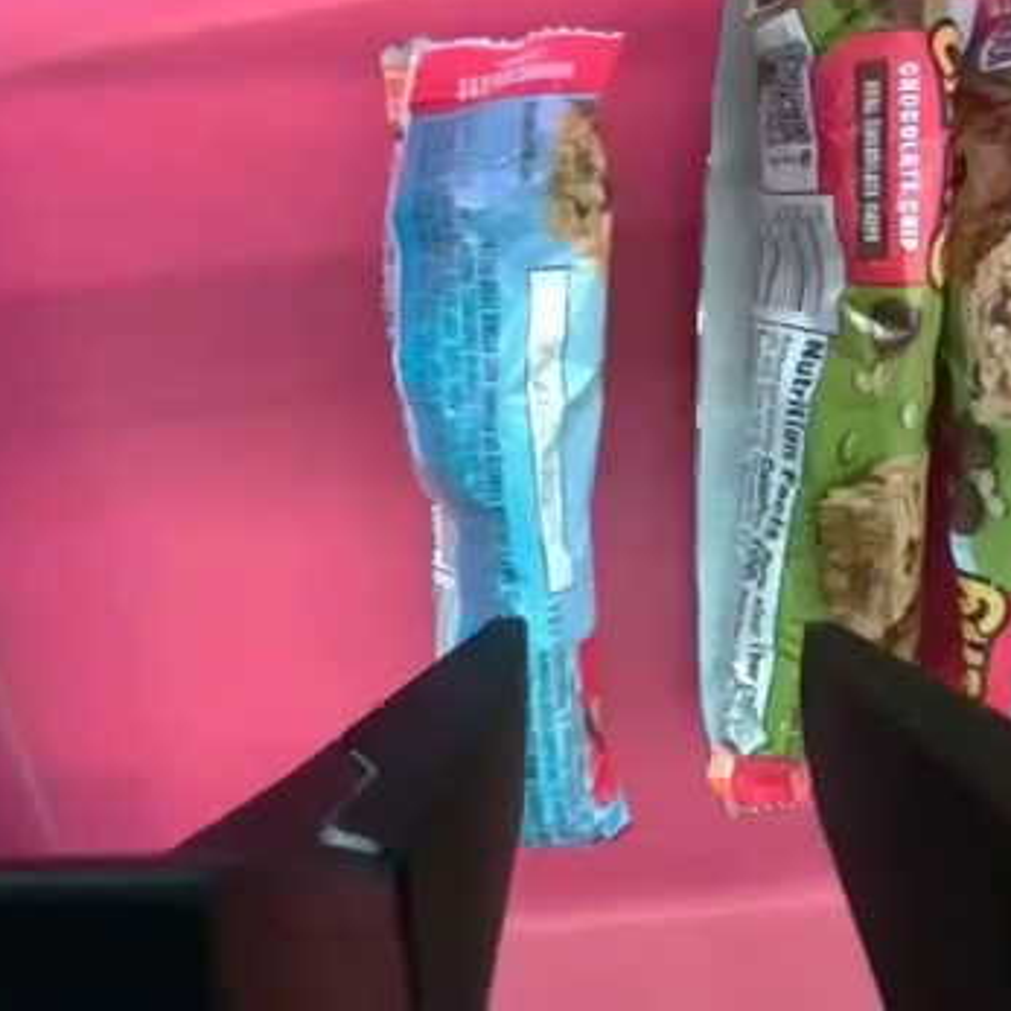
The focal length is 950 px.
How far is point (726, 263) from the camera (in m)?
0.133
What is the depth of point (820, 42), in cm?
11.7
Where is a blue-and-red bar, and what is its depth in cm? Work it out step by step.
Location: (505, 371)
Edges: (410, 440), (599, 438)
Apparent size = √((599 − 410)² + (440 − 438)²) = 189 px
True size ≈ 2.8 cm
Distance = focal length × true size ÷ apparent size = 950 × 2.8 ÷ 189 = 14.1 cm
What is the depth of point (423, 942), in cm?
6.2
